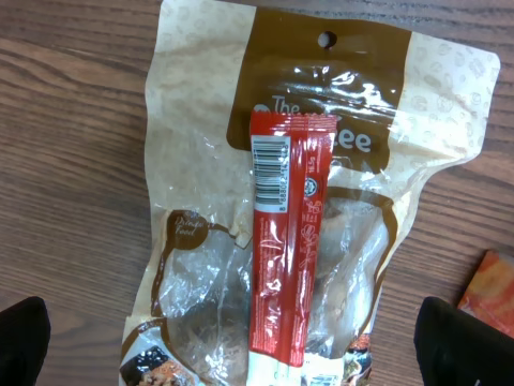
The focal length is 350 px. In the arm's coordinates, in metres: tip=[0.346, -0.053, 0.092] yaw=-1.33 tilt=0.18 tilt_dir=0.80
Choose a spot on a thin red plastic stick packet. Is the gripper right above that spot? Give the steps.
Thin red plastic stick packet: at (292, 137)
Going straight down, the gripper lands at: (239, 220)
Gap right in the image: about 0.021 m
Gap up in the image: about 0.040 m
Image right, in the arm's axes = (cos(yaw), sin(yaw)) = (cos(-1.33), sin(-1.33)) = (0.238, -0.971)
Image up, in the arm's axes = (-sin(yaw), cos(yaw)) = (0.971, 0.238)
Move = gap right * image right + gap up * image up = 0.021 * (0.238, -0.971) + 0.040 * (0.971, 0.238) = (0.044, -0.011) m
Target = tip + move = (0.346, -0.053) + (0.044, -0.011) = (0.390, -0.064) m
Distance to move = sqrt(0.044^2 + (-0.011)^2) = 0.045 m
Lined up (within 0.02 m)? 0.045 >= 0.02, so no
